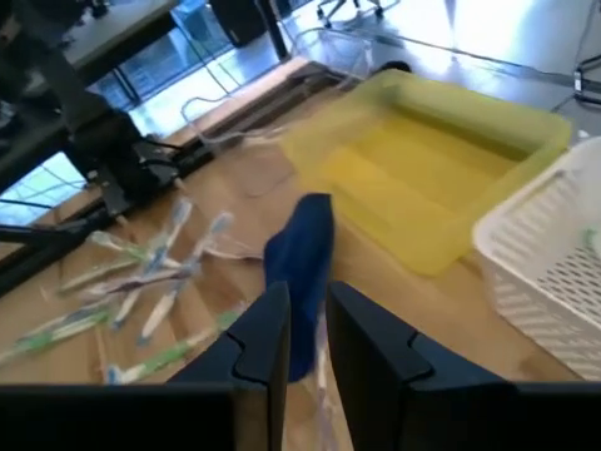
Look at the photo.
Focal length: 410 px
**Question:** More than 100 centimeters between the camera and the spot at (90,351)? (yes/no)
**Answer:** No

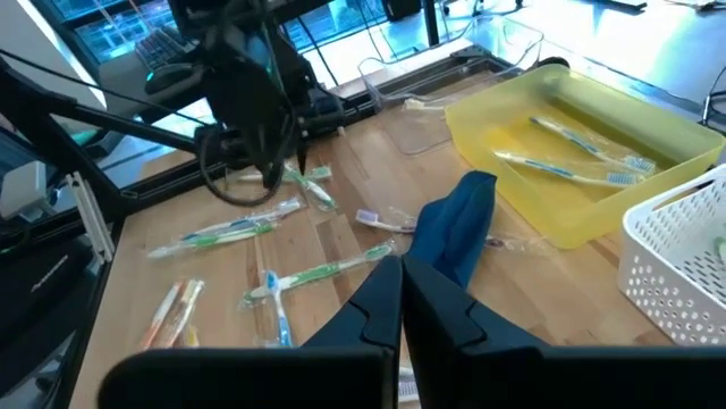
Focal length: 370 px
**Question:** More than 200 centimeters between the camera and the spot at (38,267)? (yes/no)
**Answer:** No

